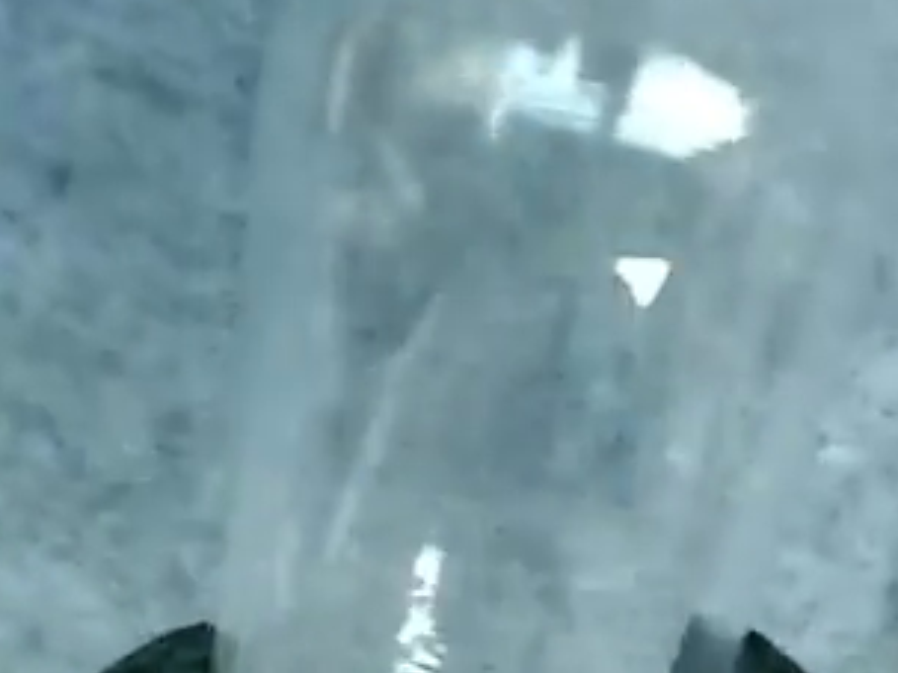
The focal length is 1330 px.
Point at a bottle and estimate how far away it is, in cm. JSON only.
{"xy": [567, 217], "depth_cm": 11.4}
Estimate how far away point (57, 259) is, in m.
0.123
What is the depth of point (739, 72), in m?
0.110
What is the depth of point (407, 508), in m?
0.125
